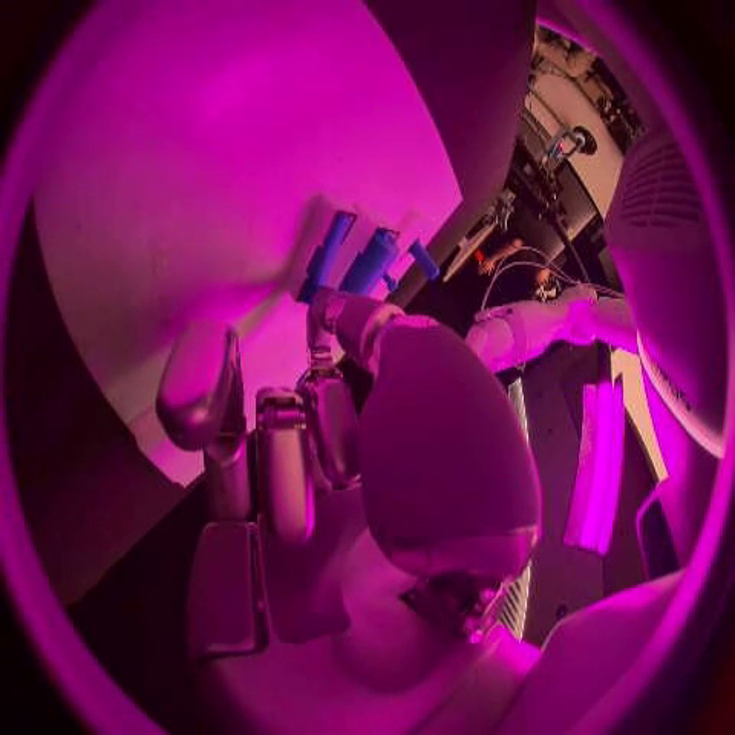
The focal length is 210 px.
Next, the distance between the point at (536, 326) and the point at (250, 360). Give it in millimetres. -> 550
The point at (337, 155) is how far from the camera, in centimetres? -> 7.8
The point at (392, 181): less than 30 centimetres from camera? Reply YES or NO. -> YES
